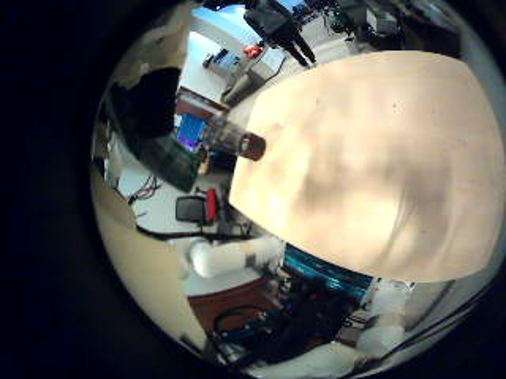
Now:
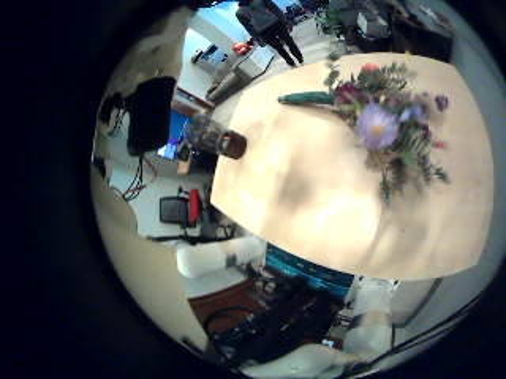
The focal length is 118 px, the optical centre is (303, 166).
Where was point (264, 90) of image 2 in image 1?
[279, 92]
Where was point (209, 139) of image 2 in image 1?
[227, 141]
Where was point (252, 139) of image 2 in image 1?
[270, 141]
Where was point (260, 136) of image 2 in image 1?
[278, 138]
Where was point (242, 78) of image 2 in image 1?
[256, 80]
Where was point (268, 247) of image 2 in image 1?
[286, 247]
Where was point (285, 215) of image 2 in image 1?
[304, 215]
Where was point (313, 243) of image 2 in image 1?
[331, 243]
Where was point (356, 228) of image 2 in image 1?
[373, 228]
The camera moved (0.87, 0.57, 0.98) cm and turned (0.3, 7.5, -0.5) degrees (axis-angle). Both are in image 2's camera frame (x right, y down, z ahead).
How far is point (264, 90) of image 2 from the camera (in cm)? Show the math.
Match in image 1: (279, 92)
Lens distortion: too large to triangulate
Estimated depth ~ 55.1 cm
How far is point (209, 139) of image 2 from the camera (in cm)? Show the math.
Match in image 1: (227, 141)
Lens distortion: too large to triangulate
Estimated depth ~ 35.2 cm
